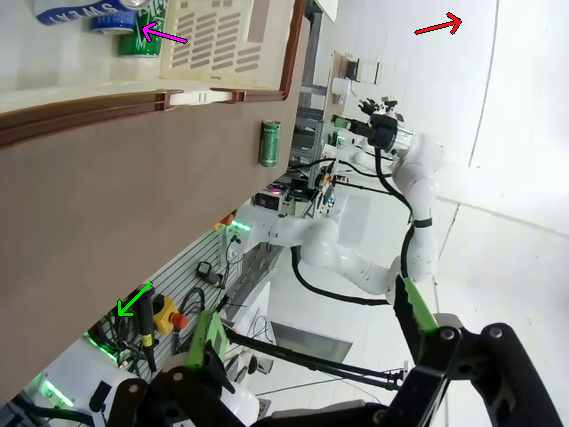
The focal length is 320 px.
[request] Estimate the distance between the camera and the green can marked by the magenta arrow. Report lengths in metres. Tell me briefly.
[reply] It's roughly 0.31 m from the lens.
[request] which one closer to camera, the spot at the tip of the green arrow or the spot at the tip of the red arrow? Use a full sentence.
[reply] It's the spot at the tip of the green arrow.
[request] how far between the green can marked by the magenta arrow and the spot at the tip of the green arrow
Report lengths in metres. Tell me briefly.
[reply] About 0.57 m, straight-line.
